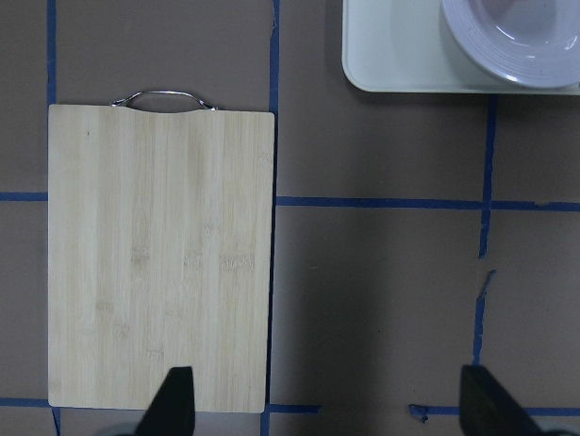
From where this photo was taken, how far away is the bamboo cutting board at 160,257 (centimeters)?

47.0 cm.

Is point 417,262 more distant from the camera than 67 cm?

No.

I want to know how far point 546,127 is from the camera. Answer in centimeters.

48.1 cm.

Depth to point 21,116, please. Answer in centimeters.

47.3 cm.

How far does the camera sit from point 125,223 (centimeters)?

46.7 cm.

